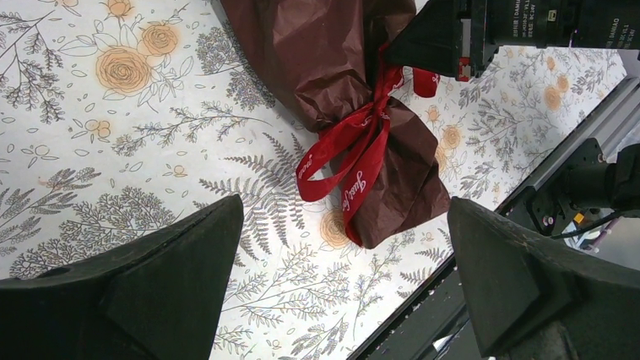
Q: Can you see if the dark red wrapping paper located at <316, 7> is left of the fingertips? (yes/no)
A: Yes.
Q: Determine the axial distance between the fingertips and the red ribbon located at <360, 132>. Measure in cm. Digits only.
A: 16.1
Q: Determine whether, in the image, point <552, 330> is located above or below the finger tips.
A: Below.
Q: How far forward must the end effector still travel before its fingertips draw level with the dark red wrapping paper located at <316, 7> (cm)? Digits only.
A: 21.4
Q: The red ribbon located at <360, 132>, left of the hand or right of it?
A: right
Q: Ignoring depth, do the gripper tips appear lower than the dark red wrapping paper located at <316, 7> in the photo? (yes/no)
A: Yes.
